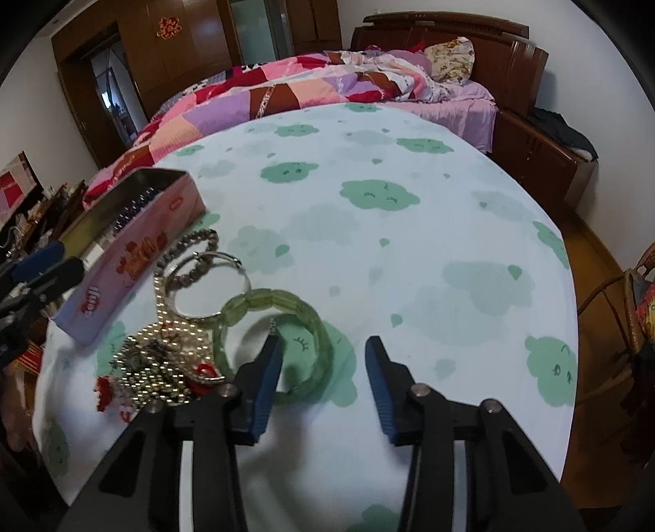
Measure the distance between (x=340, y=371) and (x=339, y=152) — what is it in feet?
0.777

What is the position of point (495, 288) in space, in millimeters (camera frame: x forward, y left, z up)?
(133, -113, -6)

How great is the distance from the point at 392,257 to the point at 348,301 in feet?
0.147

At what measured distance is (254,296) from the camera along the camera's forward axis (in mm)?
132

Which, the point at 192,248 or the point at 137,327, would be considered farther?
the point at 192,248

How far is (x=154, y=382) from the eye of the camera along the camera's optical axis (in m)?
0.114

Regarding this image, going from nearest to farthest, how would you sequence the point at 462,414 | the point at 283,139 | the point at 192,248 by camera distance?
the point at 462,414
the point at 192,248
the point at 283,139

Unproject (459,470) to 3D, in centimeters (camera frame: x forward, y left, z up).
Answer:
(8.0, -6.7, -9.2)

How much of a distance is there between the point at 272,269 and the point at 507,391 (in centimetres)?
16.9

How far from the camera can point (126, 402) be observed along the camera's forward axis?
0.119 m

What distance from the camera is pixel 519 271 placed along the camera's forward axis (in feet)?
0.442

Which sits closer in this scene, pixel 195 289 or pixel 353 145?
pixel 195 289

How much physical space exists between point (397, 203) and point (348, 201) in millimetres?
42

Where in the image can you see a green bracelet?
(270, 298)

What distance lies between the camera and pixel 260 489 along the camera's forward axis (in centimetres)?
8.8

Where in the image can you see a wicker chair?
(631, 295)

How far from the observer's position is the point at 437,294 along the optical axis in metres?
0.142

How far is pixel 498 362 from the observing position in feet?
0.348

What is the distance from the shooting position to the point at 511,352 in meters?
0.107
